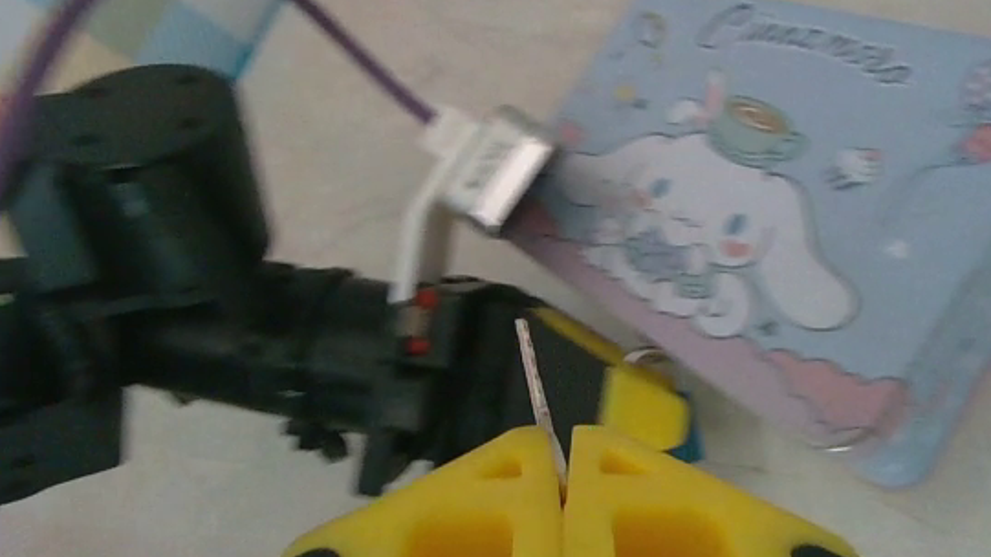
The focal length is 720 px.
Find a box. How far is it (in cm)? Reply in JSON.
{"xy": [825, 204], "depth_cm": 21.6}
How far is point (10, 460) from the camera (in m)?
0.23
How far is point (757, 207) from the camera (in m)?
0.23
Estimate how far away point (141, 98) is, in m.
0.23
